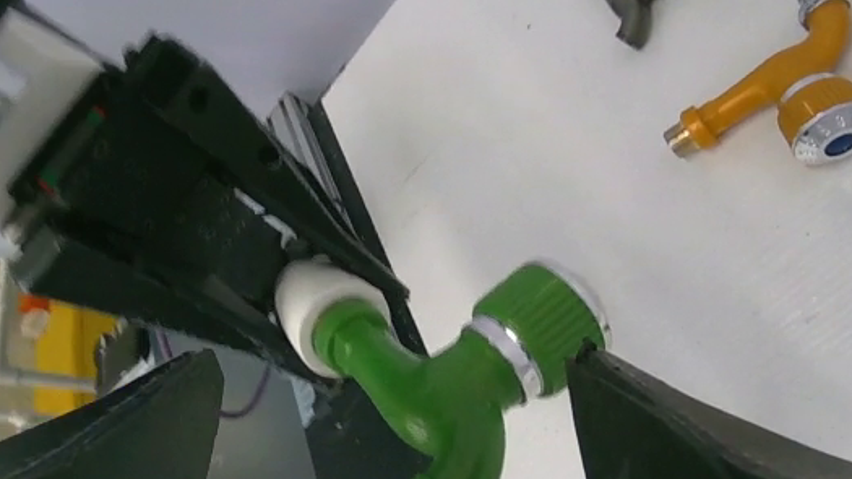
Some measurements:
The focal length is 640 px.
Query: Suppose scene points in front of the lens get negative z values. Which object's z is the minimum of the two, the orange tap or the green faucet?
Result: the orange tap
Query: If this image were shown on a transparent display and viewed from its front, is the green faucet to the left or right of the orange tap?
Result: left
Query: If someone who confuses left with right were asked to point at the object on the right here, which would they point at, the green faucet or the orange tap?
Result: the green faucet
Query: If you moved straight from the lens to each object at the same pace, which trip, to the green faucet or the orange tap, would be quicker?
Result: the green faucet
Query: Which of the orange tap or the green faucet would a wiper moving upward from the image's bottom border reach sooner?
Result: the green faucet
